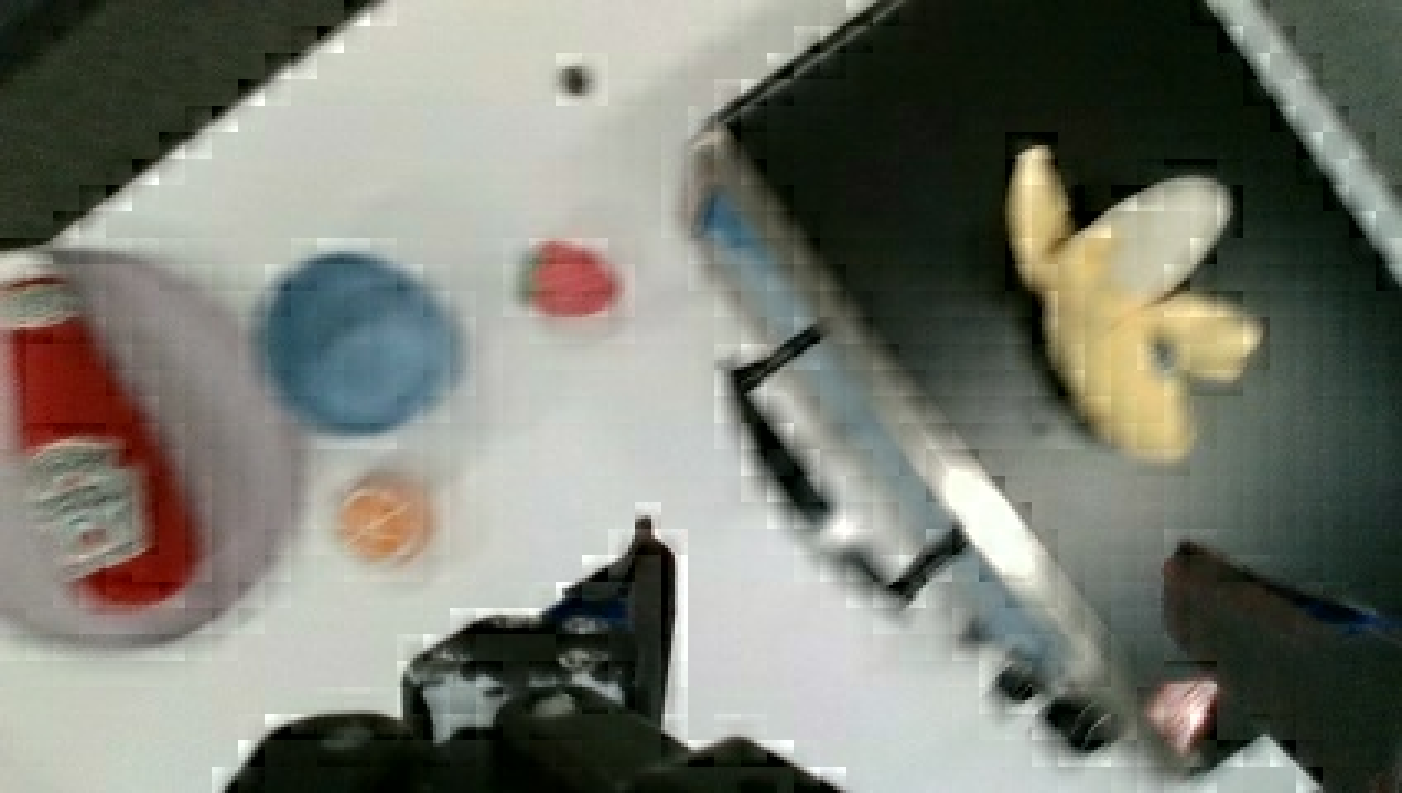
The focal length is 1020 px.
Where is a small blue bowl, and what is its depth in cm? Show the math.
Location: (358, 325)
Edge pixels: (287, 277), (420, 410)
Size in the image = √((420 - 287)² + (410 - 277)²) = 188 px
Real size ≈ 10.5 cm
Distance from the camera = focal length × real size / size in the image = 1020 × 10.5 / 188 = 57.0 cm
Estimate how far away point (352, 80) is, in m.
0.59
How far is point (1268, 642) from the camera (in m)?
0.14
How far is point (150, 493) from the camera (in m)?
0.57
